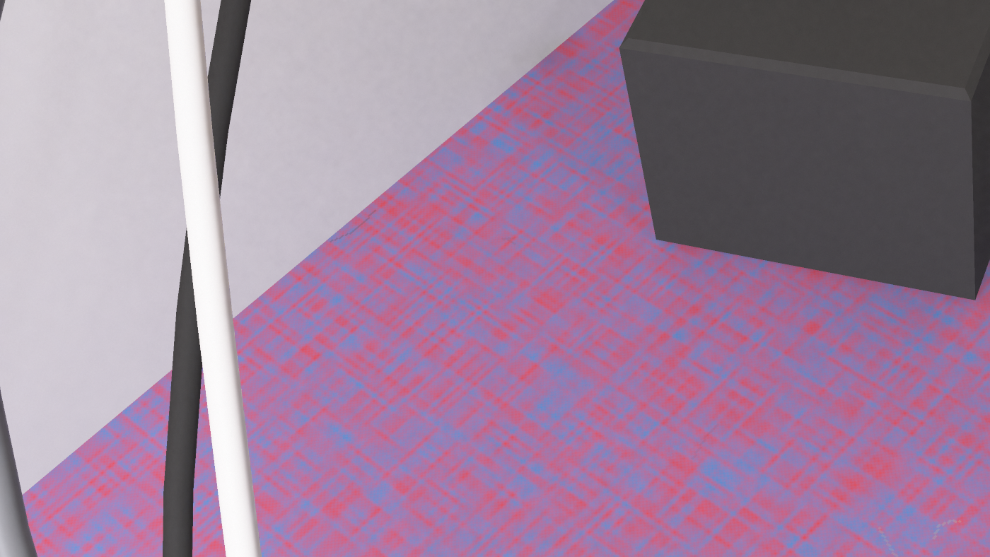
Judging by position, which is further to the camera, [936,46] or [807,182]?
[807,182]

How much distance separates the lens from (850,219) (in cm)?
53.2

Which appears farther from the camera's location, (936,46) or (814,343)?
(814,343)

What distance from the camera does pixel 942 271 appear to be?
533 mm

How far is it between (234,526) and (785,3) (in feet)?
0.834

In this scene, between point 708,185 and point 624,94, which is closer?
point 708,185

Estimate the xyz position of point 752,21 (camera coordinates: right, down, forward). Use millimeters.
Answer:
(65, -65, 513)

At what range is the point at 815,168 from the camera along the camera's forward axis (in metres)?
0.523

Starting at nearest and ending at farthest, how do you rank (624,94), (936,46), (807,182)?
1. (936,46)
2. (807,182)
3. (624,94)

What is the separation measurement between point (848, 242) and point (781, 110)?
0.158 feet

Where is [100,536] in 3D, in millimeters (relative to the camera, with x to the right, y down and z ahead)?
(-105, 69, 542)

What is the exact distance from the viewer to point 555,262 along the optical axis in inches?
22.69

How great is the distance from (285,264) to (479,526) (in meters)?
0.112

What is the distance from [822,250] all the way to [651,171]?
0.166 feet

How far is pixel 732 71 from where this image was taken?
50.8 centimetres

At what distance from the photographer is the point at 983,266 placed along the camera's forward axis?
0.539m

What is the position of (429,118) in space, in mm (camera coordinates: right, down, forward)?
(-20, -48, 608)

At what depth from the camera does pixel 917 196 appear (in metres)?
0.516

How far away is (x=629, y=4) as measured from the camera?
643 millimetres

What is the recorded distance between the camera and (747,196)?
542 millimetres

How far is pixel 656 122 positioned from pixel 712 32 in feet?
0.107

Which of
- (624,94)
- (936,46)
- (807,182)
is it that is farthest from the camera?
(624,94)

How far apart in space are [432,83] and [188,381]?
0.891 ft
